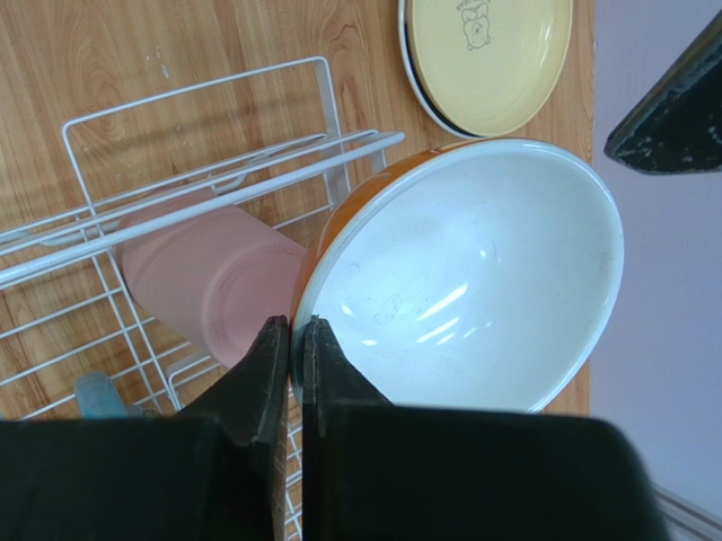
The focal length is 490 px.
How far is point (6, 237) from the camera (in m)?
0.30
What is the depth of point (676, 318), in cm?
56.5
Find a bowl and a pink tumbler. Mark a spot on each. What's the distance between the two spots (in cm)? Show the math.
Bowl: at (458, 281), depth ≈ 18.4 cm
Pink tumbler: at (211, 269), depth ≈ 19.6 cm
Gap across the image ≈ 9.6 cm
Depth gap = 19.6 - 18.4 = 1.2 cm
Distance = √(gap across the image² + depth gap²) = √(9.6² + 1.2²) = 9.7 cm
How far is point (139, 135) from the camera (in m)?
0.33
